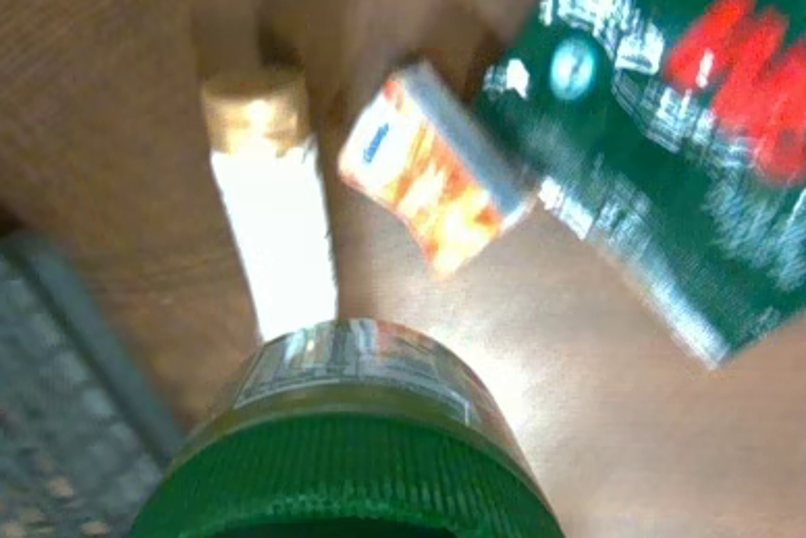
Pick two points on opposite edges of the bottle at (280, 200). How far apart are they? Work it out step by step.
Physical size: about 4.6 cm
Opposite edges: (227, 209), (322, 194)
Apparent size = sqrt((322 - 227)^2 + (209 - 194)^2) = 96 px
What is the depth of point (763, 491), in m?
0.301
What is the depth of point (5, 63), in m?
0.440
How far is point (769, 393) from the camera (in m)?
0.273
